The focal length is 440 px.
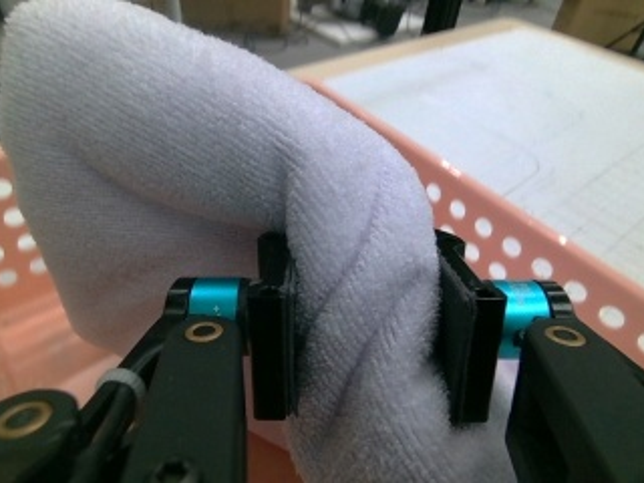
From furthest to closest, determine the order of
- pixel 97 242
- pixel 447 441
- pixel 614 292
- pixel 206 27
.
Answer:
pixel 206 27 → pixel 614 292 → pixel 97 242 → pixel 447 441

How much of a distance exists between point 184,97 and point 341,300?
0.156 ft

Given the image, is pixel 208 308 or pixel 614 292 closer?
pixel 208 308

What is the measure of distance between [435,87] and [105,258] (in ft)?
1.449

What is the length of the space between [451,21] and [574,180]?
1291 mm

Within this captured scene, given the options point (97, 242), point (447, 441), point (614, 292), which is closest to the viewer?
point (447, 441)

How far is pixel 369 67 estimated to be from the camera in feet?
1.657

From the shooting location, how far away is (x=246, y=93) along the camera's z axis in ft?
0.271

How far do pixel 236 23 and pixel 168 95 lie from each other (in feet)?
7.948

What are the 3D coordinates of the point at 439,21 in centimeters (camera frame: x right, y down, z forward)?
(38.7, -72.7, 144.0)

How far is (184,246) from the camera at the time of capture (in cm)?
10.2

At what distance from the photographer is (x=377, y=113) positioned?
0.419 metres

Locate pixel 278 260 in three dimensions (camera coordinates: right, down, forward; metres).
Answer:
(-0.008, 0.004, 0.082)

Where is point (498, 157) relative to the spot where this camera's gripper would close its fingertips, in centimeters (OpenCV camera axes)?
(14.4, -8.0, 26.6)

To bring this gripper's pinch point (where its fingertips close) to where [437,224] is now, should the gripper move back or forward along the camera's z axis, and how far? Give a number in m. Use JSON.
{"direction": "forward", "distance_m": 0.105}

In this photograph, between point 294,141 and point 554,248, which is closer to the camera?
point 294,141

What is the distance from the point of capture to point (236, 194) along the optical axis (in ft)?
0.283

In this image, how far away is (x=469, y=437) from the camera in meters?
0.079

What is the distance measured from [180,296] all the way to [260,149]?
0.031m

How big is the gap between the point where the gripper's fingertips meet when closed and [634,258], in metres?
0.279

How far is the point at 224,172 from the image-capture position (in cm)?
8.4

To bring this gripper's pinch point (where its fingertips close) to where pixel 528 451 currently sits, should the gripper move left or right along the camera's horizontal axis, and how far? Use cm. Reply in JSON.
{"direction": "right", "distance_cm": 2.6}

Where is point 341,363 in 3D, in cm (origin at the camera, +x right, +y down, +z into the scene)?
(0.3, 2.2, 7.9)

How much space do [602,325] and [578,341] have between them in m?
0.123

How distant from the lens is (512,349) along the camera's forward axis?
7.9 centimetres

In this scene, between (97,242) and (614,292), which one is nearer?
(97,242)

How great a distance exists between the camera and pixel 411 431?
76 mm
